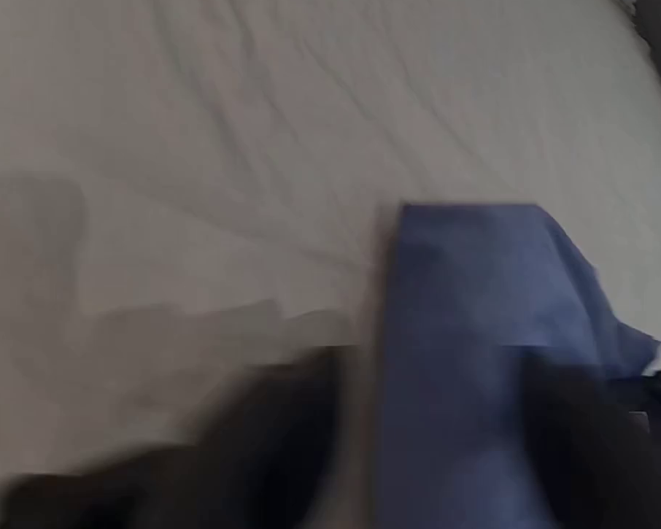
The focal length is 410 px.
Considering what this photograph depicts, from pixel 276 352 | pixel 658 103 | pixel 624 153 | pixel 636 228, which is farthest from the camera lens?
pixel 658 103

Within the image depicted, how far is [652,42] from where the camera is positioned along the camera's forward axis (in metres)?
0.971

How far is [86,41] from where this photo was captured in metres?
0.124

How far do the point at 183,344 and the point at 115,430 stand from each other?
0.035 meters

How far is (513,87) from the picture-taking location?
28.7 centimetres

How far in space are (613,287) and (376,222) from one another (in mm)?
257

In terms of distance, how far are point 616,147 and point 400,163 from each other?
1.280 feet

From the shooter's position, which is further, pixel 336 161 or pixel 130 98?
pixel 336 161

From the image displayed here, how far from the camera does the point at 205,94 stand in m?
0.148

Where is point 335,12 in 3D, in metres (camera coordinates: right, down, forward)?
(-0.003, -0.134, 0.195)

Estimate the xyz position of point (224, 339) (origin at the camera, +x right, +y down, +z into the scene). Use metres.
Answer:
(-0.035, 0.025, 0.135)

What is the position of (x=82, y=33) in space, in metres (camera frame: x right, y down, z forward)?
(-0.098, -0.076, 0.123)

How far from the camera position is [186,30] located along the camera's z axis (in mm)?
147

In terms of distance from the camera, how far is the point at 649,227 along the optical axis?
409 millimetres

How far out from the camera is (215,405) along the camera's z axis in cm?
12.8

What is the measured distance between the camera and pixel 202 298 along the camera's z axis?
0.134 metres

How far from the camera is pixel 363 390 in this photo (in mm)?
148

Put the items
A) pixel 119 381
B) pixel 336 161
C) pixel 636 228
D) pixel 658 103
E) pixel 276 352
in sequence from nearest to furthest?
1. pixel 119 381
2. pixel 276 352
3. pixel 336 161
4. pixel 636 228
5. pixel 658 103

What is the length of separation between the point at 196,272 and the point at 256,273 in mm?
21

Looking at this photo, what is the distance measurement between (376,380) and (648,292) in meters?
0.379

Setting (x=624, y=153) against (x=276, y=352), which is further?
(x=624, y=153)

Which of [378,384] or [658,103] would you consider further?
[658,103]

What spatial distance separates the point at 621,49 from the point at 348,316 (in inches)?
35.30
